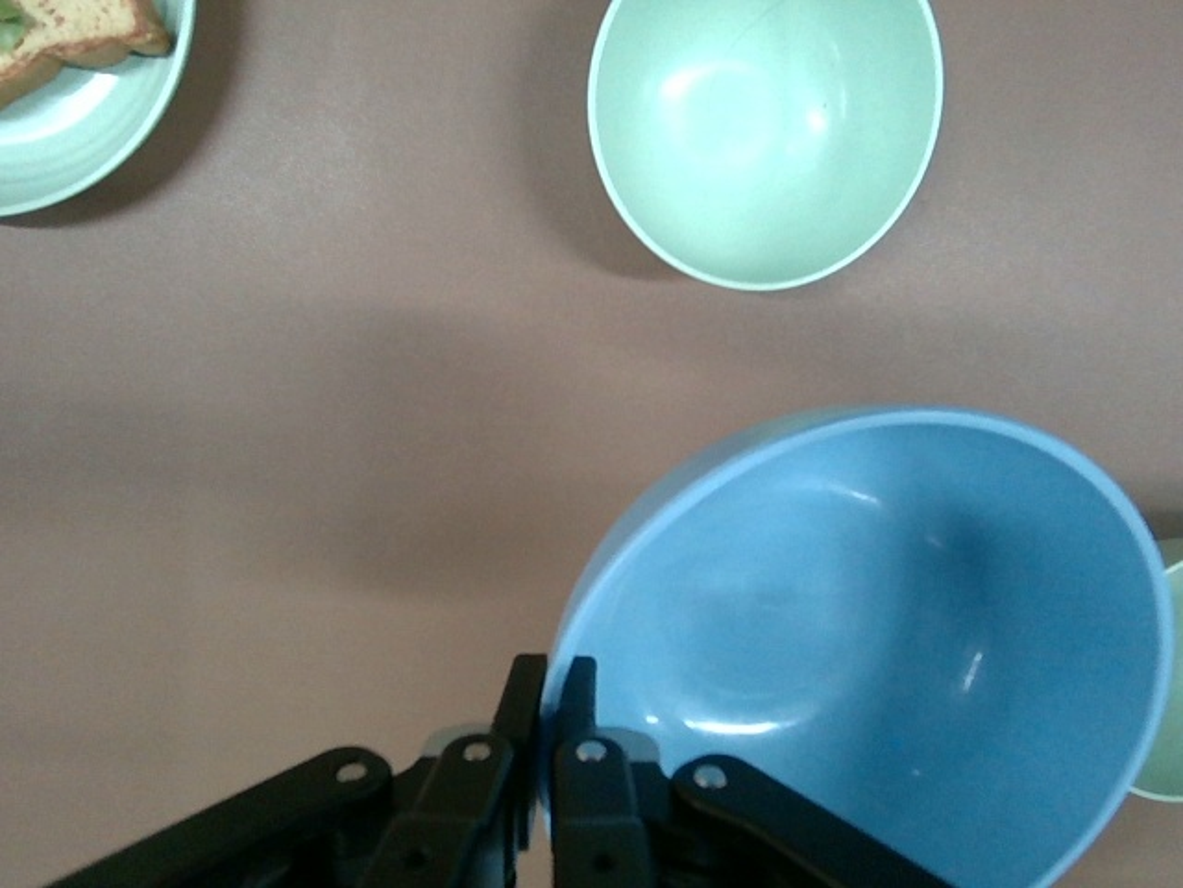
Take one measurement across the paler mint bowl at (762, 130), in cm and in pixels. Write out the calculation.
Actual span ≈ 13.1 cm
Opposite edges: (592, 146), (934, 146)
Apparent span = 934 - 592 = 342 px
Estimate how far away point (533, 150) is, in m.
0.313
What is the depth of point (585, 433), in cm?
35.1
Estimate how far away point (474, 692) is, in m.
0.385
